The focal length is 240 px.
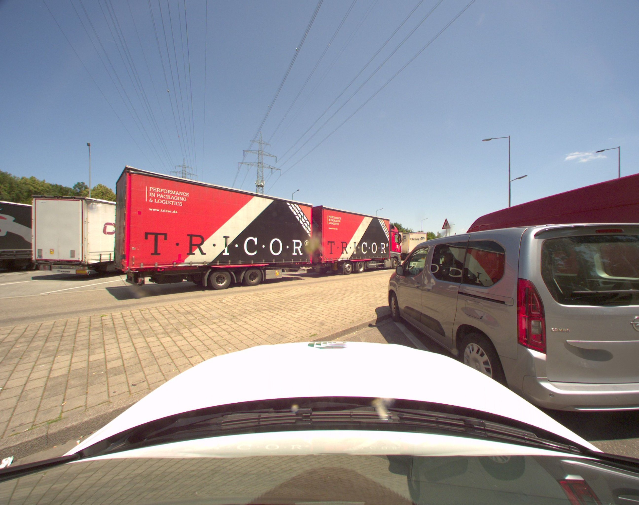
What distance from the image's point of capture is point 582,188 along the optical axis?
151 inches

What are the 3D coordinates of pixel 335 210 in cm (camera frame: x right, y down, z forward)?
(71, -234, 1415)

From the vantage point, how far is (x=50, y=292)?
30.3 ft

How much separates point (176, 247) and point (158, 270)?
2.94 ft

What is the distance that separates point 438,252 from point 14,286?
16258 mm

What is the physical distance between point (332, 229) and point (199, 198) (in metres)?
7.31

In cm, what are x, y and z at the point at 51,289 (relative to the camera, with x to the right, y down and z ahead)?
(-1101, 155, 966)

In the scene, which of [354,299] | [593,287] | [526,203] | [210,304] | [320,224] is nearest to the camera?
[593,287]

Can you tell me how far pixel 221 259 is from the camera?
927 centimetres

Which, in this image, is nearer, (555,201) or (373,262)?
(555,201)

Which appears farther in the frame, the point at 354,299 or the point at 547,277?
the point at 354,299

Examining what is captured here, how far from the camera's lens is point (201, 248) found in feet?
28.7

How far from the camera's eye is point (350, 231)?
15231 mm

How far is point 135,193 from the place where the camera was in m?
7.37

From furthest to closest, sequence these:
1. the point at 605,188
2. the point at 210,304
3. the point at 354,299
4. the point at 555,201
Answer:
the point at 354,299, the point at 210,304, the point at 555,201, the point at 605,188

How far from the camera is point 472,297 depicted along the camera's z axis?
8.44ft

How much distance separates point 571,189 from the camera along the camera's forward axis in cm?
400

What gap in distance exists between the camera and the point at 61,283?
11.0 metres

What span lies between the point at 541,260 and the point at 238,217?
31.3 ft

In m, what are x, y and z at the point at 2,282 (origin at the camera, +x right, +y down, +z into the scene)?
(-14.65, 1.43, 10.88)

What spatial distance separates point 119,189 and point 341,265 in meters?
10.7

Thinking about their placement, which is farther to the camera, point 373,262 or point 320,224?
point 373,262

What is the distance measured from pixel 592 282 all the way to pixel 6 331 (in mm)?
8008
